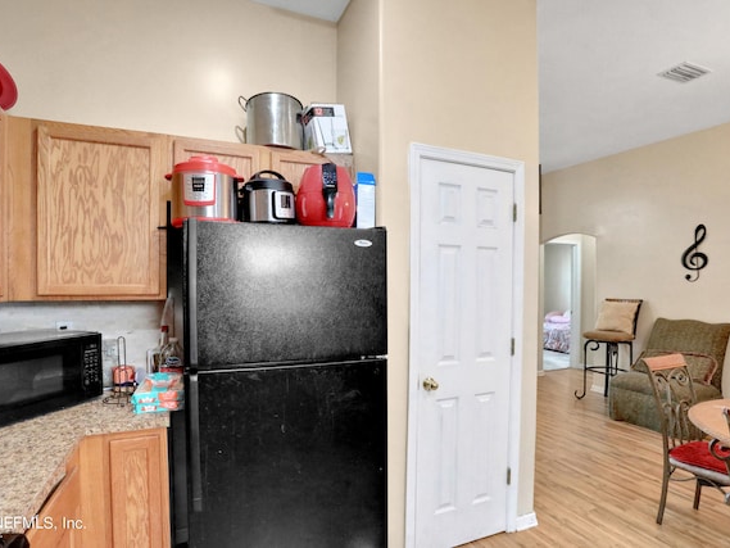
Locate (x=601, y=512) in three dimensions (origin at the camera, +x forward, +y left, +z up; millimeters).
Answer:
(2555, -1497, -1518)

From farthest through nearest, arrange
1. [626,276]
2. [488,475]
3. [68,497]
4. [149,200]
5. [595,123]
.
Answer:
[626,276], [595,123], [488,475], [149,200], [68,497]

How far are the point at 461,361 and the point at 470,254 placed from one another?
1.90 feet

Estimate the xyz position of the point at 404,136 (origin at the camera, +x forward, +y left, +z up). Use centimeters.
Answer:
(200, -20, 69)

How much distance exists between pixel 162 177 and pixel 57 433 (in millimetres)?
1154

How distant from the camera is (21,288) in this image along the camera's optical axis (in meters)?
1.66

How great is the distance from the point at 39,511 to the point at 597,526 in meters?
2.79

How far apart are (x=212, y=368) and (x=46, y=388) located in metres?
0.80

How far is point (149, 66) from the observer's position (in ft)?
6.90

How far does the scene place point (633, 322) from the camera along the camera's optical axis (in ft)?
15.6

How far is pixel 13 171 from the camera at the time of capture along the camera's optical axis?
165 centimetres

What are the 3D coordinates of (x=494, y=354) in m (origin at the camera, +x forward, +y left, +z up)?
(2.25, -0.73, -0.46)

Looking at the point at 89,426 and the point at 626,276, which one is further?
the point at 626,276

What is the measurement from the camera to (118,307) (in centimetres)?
205

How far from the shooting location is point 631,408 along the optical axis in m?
4.15

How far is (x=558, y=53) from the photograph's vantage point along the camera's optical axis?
2826mm

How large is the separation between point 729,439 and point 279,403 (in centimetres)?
196

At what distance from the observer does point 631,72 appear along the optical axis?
121 inches

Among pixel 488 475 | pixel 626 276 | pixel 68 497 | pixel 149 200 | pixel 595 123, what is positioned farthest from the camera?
pixel 626 276

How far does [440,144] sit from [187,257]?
1391 millimetres

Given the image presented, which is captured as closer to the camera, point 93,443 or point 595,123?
point 93,443

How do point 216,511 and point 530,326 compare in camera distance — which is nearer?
point 216,511

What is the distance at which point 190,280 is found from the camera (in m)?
1.40
